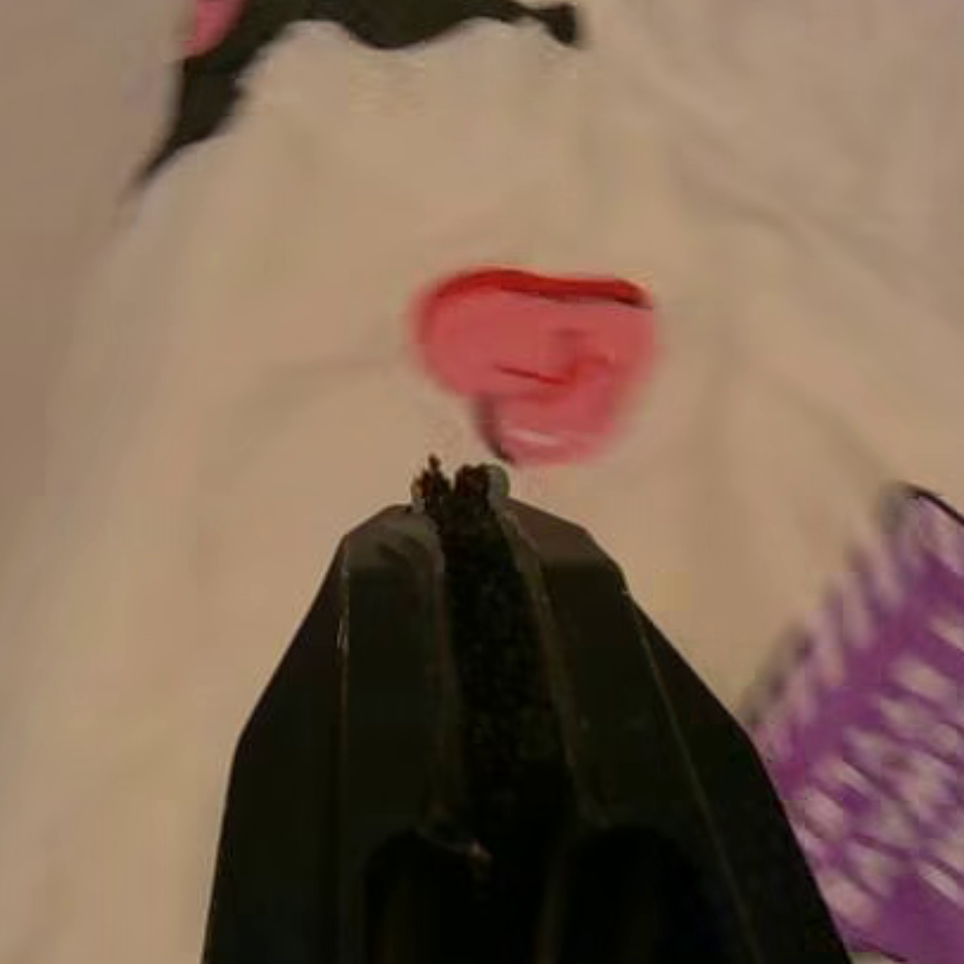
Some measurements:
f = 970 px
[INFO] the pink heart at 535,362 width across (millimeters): 63
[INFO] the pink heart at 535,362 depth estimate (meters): 0.270
